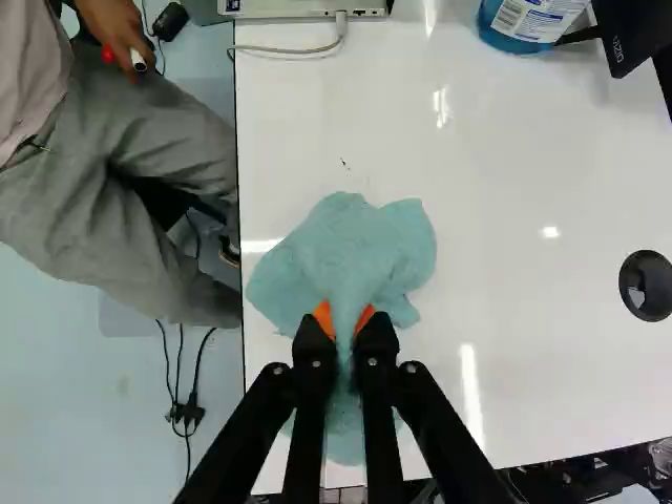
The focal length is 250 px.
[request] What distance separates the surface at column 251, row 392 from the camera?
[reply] Around 4 inches.
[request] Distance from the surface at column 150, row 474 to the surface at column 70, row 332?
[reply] Around 26 inches.
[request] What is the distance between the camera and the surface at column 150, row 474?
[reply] That's 38 inches.
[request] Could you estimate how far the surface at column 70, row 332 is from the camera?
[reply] I'd say 40 inches.
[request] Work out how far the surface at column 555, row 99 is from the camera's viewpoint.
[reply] 13 inches from the camera.
